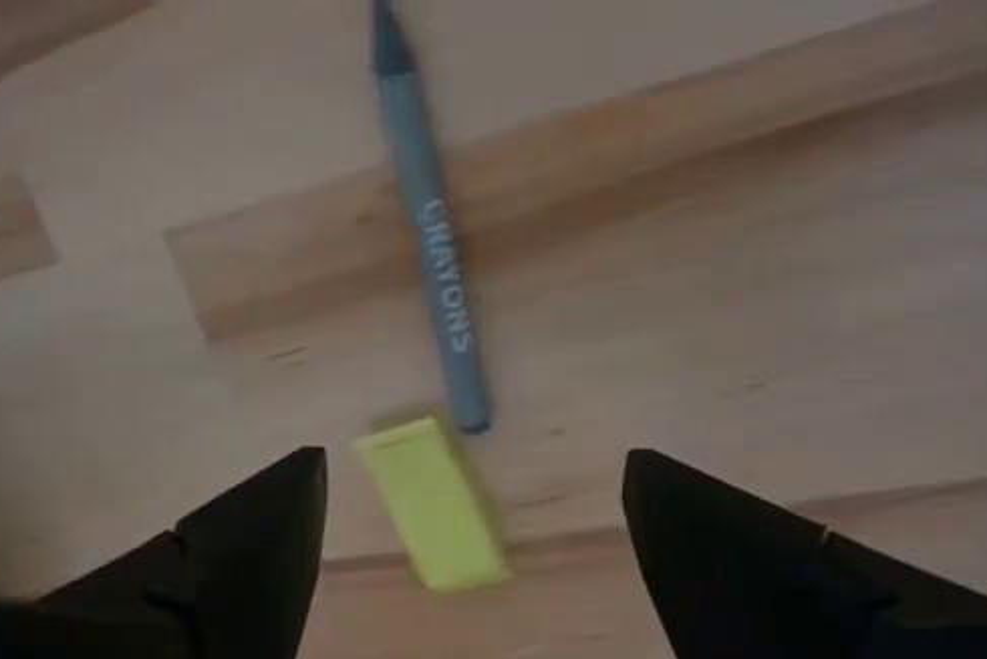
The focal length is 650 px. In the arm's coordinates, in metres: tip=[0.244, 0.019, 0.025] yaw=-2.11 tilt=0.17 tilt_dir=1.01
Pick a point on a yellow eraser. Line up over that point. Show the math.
Yellow eraser: at (432, 496)
Spot straight below the gripper: (500, 391)
Offset right in the image ~ -0.015 m
Offset up in the image ~ -0.026 m
Image right, in the arm's axes = (cos(yaw), sin(yaw)) = (cos(-2.11), sin(-2.11)) = (-0.513, -0.858)
Image up, in the arm's axes = (-sin(yaw), cos(yaw)) = (0.858, -0.513)
Move = offset right * image right + offset up * image up = -0.015 * (-0.513, -0.858) + (-0.026) * (0.858, -0.513) = (-0.015, 0.026) m
New position = tip + move = (0.244, 0.019) + (-0.015, 0.026) = (0.229, 0.045) m
Distance to move = sqrt((-0.015)**2 + 0.026**2) = 0.030 m
Already lined up (within 0.02 m)? 0.030 >= 0.02, so no
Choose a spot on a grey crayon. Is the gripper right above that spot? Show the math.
Grey crayon: at (405, 119)
Spot straight below the gripper: (500, 391)
Offset right in the image ~ -0.019 m
Offset up in the image ~ 0.057 m
Image right, in the arm's axes = (cos(yaw), sin(yaw)) = (cos(-2.11), sin(-2.11)) = (-0.513, -0.858)
Image up, in the arm's axes = (-sin(yaw), cos(yaw)) = (0.858, -0.513)
Move = offset right * image right + offset up * image up = -0.019 * (-0.513, -0.858) + 0.057 * (0.858, -0.513) = (0.059, -0.013) m
New position = tip + move = (0.244, 0.019) + (0.059, -0.013) = (0.303, 0.006) m
Distance to move = sqrt(0.059**2 + (-0.013)**2) = 0.060 m
Lined up (within 0.02 m)? 0.060 >= 0.02, so no
